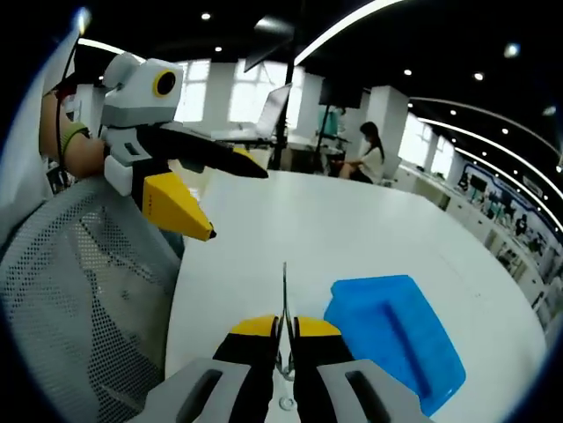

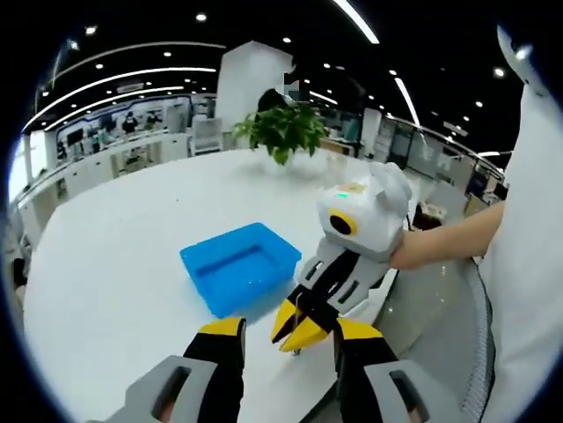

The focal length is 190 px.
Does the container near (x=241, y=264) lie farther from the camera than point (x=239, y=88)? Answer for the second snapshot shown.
Nope
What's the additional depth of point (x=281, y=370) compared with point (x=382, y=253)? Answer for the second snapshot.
36mm, approximately.
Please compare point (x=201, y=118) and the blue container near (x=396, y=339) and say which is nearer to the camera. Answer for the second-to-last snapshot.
Pretty sure it's the blue container near (x=396, y=339).
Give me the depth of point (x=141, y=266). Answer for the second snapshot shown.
Close to 271mm.
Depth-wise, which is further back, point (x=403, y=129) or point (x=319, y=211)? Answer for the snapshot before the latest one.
The more distant is point (x=403, y=129).
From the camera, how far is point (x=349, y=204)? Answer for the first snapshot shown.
Its depth is about 511mm.
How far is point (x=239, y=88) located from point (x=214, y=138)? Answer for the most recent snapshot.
The distance is about 1045mm.
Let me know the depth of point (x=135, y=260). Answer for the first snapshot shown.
I'd say 159mm.
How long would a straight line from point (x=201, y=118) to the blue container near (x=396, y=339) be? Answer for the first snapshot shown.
Close to 4456mm.
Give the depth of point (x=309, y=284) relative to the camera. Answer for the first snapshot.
239mm, roughly.
